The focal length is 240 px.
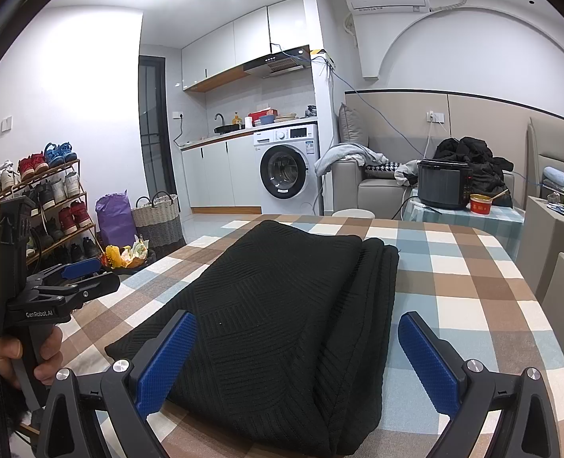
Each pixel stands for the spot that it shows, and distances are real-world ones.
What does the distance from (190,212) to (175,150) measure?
946 mm

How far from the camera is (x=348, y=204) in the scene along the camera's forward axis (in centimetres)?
198.5

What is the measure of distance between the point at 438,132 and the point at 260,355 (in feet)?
9.336

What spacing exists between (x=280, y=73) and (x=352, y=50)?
941 mm

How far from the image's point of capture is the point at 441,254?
0.367 m

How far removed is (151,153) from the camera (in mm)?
2892

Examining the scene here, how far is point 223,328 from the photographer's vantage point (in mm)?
233

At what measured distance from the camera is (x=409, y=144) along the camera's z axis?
228.4 centimetres

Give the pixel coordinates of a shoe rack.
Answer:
(44, 207)

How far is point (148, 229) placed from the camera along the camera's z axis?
1.671m

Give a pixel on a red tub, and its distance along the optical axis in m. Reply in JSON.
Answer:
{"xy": [479, 204], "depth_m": 0.863}

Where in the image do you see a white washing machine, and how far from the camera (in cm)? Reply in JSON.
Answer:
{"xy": [286, 167], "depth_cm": 246.9}

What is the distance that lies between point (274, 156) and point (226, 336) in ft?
7.803

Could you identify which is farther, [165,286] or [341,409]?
[165,286]

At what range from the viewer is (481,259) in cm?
32.1

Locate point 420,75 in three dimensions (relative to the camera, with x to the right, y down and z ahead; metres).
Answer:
(1.501, -1.765, 2.012)

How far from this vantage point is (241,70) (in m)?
2.667

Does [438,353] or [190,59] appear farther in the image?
[190,59]

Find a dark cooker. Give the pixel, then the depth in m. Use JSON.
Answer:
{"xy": [443, 184], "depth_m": 0.974}

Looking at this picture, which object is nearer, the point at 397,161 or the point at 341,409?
the point at 341,409

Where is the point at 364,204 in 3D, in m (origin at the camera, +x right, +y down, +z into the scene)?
(0.662, -0.201, 1.882)

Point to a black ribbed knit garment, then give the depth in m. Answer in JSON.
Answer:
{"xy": [282, 322], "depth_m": 0.236}
